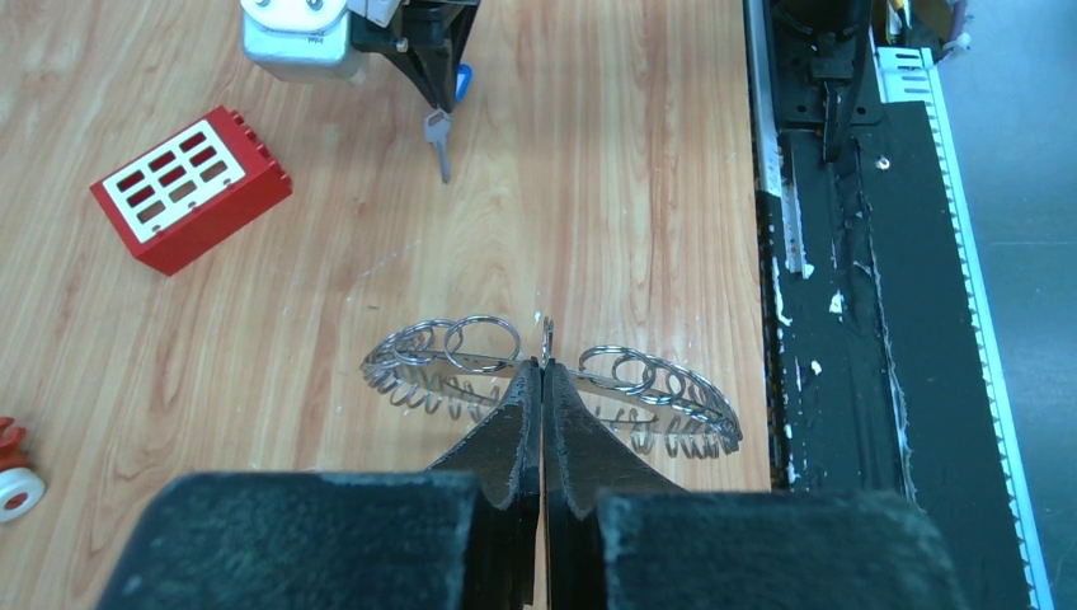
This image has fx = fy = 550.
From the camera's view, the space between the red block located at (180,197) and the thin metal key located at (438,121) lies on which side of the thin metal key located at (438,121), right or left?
Left

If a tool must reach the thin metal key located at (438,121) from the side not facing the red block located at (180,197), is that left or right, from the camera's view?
Right

